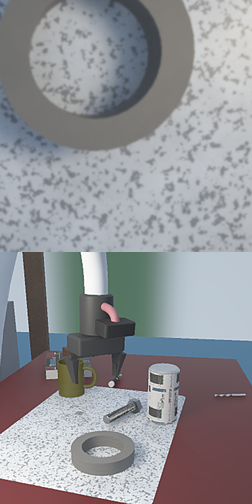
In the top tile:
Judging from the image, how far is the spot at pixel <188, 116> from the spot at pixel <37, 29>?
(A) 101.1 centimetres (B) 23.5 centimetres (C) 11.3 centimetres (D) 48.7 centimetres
(C)
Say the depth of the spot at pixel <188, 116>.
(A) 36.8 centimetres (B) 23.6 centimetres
(B)
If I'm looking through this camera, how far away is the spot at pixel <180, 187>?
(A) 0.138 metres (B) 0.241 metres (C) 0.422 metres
(B)
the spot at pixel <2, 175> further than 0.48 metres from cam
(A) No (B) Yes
(A)
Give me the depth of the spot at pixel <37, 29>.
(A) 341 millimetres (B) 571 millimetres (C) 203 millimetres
(C)
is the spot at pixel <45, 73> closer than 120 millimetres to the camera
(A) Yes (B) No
(B)
